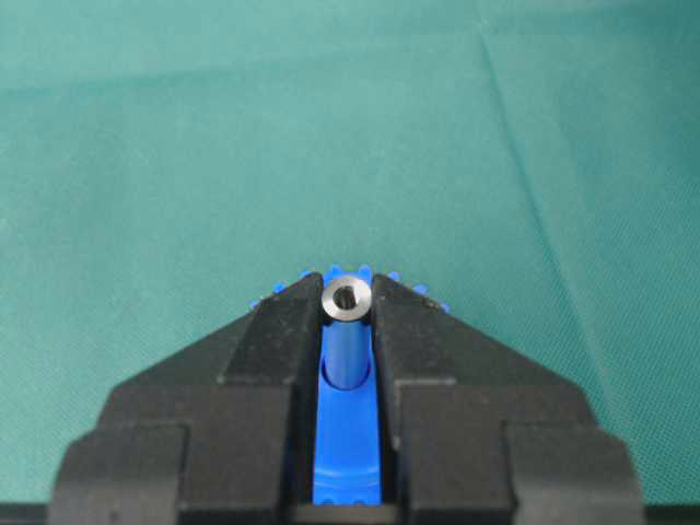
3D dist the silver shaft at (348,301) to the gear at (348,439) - 0.06m.
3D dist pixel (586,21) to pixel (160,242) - 0.21m.
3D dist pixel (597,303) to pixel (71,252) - 0.19m.
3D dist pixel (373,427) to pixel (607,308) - 0.11m.
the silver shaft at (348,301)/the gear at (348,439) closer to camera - The silver shaft.
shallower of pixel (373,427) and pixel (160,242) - Pixel (373,427).
